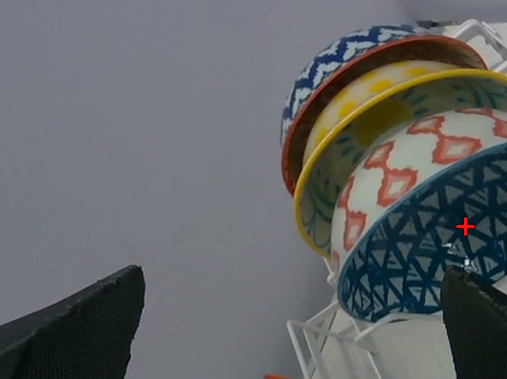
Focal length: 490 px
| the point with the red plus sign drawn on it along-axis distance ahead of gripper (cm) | 8.9 |
